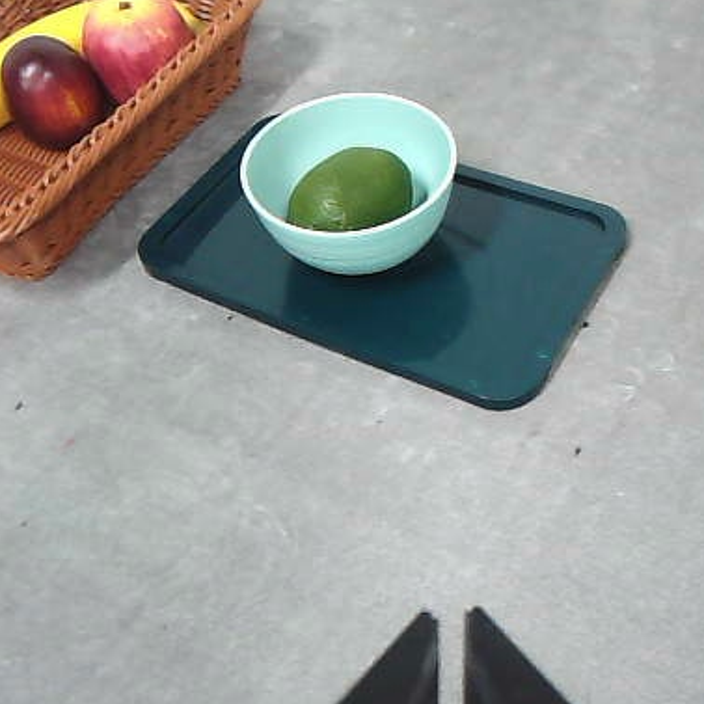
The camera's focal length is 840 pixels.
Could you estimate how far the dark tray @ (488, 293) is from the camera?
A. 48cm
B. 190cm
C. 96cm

A.

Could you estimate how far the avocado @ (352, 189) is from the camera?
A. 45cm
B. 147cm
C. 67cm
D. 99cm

A.

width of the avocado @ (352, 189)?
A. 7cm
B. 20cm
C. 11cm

A.

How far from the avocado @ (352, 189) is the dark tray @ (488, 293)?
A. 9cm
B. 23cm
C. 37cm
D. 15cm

A.

